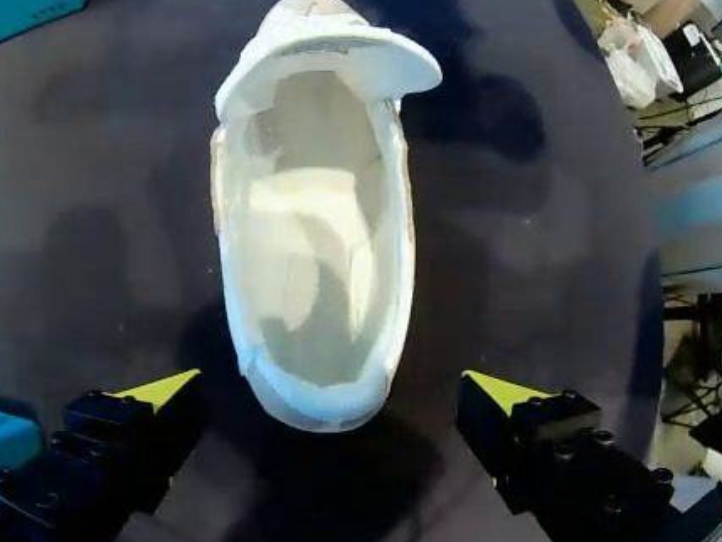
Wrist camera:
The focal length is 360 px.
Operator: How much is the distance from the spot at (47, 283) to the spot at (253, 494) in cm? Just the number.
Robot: 22
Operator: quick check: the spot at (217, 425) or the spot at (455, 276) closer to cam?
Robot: spot at (217, 425)
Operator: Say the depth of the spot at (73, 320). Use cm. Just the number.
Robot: 20
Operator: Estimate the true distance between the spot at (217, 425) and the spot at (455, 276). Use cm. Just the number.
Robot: 20
